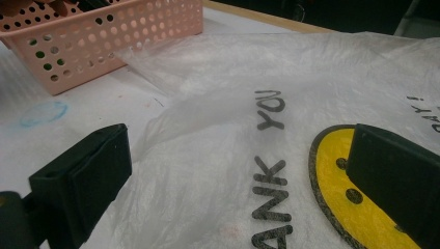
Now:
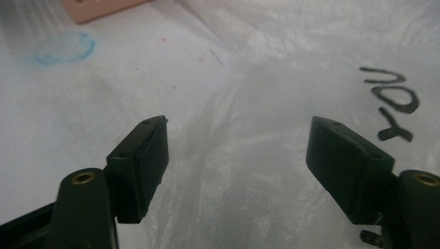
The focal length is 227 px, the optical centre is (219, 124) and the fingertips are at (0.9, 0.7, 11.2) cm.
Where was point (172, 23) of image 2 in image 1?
[126, 84]
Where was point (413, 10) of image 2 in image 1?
[285, 53]
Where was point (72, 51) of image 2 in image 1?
[49, 114]
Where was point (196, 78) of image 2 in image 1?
[144, 117]
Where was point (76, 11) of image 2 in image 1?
[52, 87]
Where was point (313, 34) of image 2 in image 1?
[224, 76]
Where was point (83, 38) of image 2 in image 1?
[58, 105]
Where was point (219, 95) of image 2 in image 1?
[153, 120]
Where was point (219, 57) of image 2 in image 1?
[161, 101]
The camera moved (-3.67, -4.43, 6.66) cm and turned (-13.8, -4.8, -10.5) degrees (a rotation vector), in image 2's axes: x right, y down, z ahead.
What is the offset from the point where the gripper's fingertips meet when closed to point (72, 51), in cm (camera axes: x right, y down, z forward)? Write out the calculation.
Same point in image 1: (49, 114)
Lens distortion: small
With the camera's turn undone = (49, 114) rotated by (13.8, 4.8, 10.5) degrees = (78, 30)
Parallax in y = 30 - 51 = -21 px
Pixels from centre = 30 - 124 = -94 px
Depth = (focal length * move down - pixels from centre * move ahead) / parallax = (227 * (-4.43) - (-94) * 6.66) / (-21) = (-1005.61 - (-626.04)) / (-21) = -379.57 / (-21) = 18.1 cm
Right of the camera ~ -12.0 cm
Down from the camera ~ -5.9 cm
Offset = (right, down, depth) - fingertips = (-12.0, -5.9, 18.1) - (0.9, 0.7, 11.2) = (-12.9, -6.6, 6.9) cm
If I closed now, would that point be between the fingertips? no
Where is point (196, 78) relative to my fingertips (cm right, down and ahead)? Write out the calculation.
Same point in image 1: (144, 117)
Lens distortion: small
With the camera's turn undone = (144, 117) rotated by (13.8, 4.8, 10.5) degrees = (169, 50)
Parallax in y = 50 - 78 = -28 px
Pixels from centre = 50 - 124 = -74 px
Depth = (focal length * move down - pixels from centre * move ahead) / parallax = (227 * (-4.43) - (-74) * 6.66) / (-28) = (-1005.61 - (-492.84)) / (-28) = -512.77 / (-28) = 18.3 cm
Right of the camera = (x - centre x) * depth / focal length = (196 - 219) * 18.3 / 227 = -1.9 cm
Down from the camera = (y - centre y) * depth / focal length = (78 - 124) * 18.3 / 227 = -3.7 cm
Offset = (right, down, depth) - fingertips = (-1.9, -3.7, 18.3) - (0.9, 0.7, 11.2) = (-2.8, -4.4, 7.1) cm
If I closed now, would that point be between the fingertips? no
